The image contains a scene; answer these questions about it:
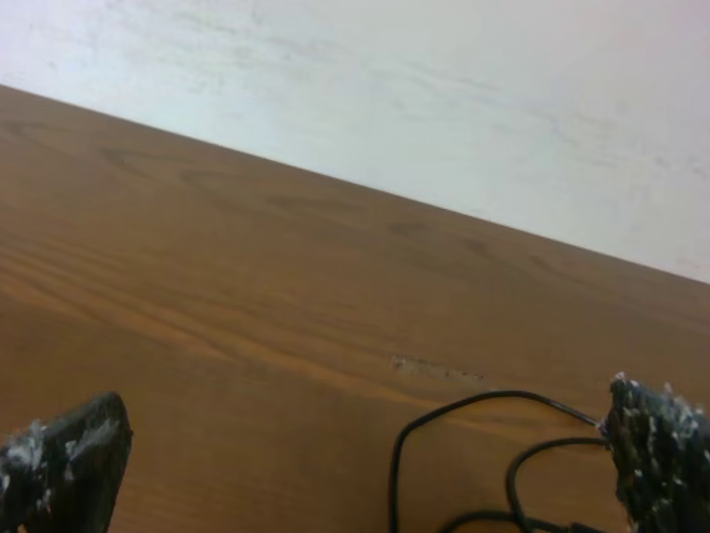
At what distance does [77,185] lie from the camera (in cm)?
45.7

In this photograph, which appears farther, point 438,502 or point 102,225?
point 102,225

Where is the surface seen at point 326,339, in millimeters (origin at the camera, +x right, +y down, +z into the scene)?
(-22, 55, 364)

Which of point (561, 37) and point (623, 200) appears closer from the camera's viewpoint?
point (561, 37)

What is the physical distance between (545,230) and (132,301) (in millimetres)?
494

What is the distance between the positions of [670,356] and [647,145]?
247mm

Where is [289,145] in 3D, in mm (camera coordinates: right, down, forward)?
(-83, -152, 604)

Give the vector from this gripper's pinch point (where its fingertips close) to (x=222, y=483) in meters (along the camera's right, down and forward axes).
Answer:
(-0.069, 0.079, 0.156)

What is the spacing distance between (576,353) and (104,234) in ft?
1.389

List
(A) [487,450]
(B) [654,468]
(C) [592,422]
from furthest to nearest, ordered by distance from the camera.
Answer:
(C) [592,422] → (A) [487,450] → (B) [654,468]

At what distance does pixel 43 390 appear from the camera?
27.1 centimetres

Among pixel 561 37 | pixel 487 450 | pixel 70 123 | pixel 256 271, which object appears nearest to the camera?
pixel 487 450

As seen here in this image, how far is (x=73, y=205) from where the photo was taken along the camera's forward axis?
429 mm

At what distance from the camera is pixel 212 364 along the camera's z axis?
317mm

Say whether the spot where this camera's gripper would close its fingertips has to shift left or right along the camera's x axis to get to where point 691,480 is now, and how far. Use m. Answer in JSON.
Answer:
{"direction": "right", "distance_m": 0.051}

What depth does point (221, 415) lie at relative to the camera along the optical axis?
28.5 cm

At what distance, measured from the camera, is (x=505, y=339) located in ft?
1.371

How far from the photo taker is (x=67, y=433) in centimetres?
7.5

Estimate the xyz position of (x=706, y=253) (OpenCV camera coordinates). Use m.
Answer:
(0.448, -0.016, 0.604)

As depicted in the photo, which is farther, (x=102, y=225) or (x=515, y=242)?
(x=515, y=242)

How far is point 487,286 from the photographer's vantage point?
1.598ft

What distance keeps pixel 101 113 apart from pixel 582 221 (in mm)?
631

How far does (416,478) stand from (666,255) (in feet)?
1.683

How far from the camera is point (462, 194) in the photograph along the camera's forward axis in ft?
1.993

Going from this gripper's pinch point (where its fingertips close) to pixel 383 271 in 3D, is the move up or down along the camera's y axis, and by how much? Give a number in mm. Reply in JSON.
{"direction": "up", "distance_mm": 30}

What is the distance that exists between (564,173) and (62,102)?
63.8 cm

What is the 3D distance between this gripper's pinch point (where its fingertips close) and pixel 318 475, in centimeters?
19.2
